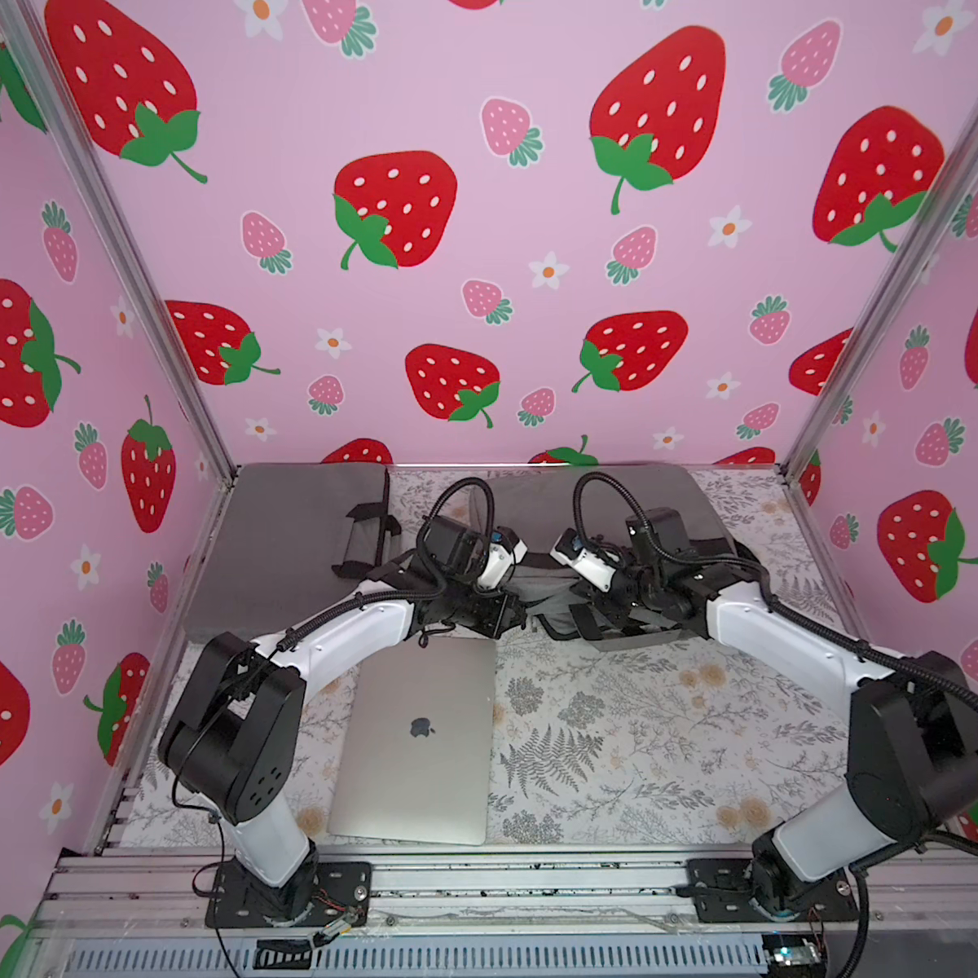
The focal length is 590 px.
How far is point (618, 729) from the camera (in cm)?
89.5
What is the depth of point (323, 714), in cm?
91.4
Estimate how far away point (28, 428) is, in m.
0.736
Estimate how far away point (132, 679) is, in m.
0.950
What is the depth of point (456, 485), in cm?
74.0
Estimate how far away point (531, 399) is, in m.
1.152
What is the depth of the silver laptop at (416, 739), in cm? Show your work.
Edges: (342, 735), (491, 743)
Physical span ≈ 22.4 cm
Span in the image = sqrt((491 - 342)^2 + (743 - 735)^2) = 149 px
Distance = focal length * physical span / span in the image = 590 * 22.4 / 149 = 88.7 cm
